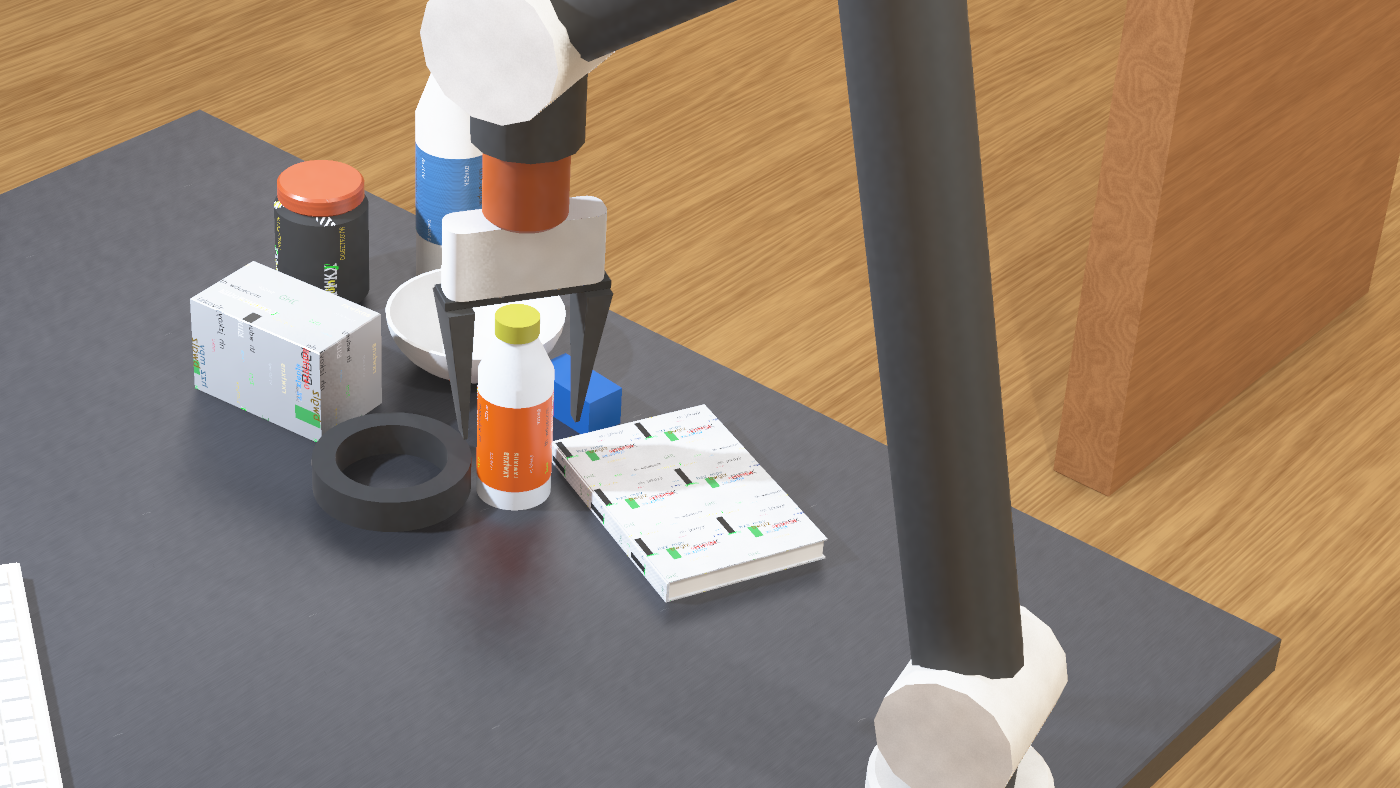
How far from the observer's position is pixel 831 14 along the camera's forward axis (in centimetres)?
414.9

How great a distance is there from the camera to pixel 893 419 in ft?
4.663

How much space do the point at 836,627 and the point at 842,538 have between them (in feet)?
0.320

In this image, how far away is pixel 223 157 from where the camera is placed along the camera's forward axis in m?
2.196

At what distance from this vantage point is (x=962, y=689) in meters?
1.469

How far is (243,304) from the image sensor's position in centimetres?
186.4

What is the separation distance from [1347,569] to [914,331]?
1.750 metres

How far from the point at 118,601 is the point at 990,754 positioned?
0.579 m

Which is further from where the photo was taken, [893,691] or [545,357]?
[545,357]

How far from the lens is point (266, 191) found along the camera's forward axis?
2153 millimetres

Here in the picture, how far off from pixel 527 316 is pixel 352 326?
15.9 cm

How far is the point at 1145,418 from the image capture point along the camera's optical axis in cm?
308.6

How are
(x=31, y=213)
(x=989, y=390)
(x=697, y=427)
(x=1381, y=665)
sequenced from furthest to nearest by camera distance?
(x=1381, y=665) → (x=31, y=213) → (x=697, y=427) → (x=989, y=390)

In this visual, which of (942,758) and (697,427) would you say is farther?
(697,427)

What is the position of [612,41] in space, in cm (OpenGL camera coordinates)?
(-4.6, 18.4, -139.4)

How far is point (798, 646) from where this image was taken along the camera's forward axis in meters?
1.702

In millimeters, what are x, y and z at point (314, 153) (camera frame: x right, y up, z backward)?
(-530, 331, -3679)
